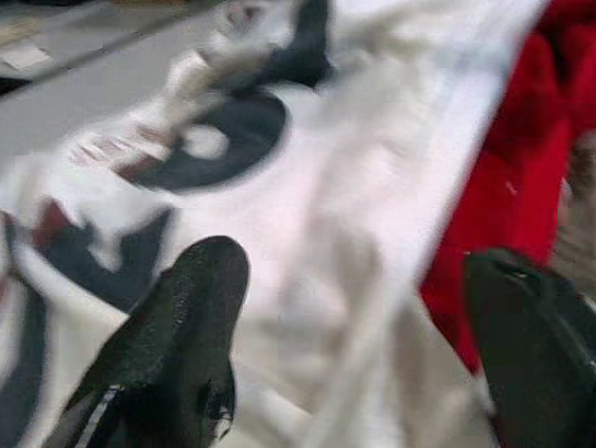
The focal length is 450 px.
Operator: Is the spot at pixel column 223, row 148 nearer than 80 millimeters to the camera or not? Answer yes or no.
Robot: No
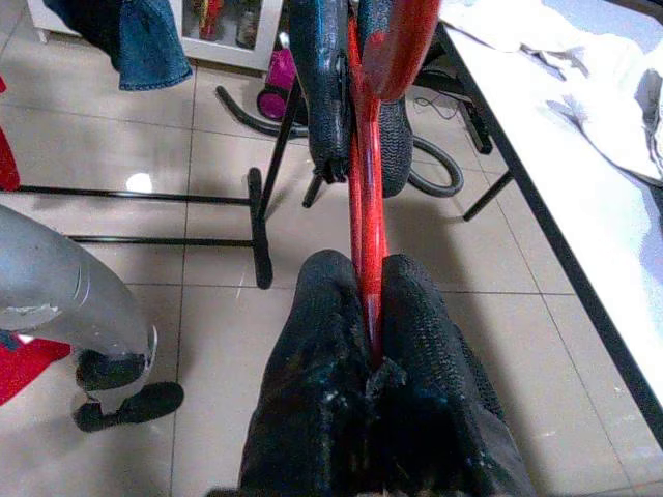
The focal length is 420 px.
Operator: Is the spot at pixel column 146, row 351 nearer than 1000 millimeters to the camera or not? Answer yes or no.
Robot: Yes
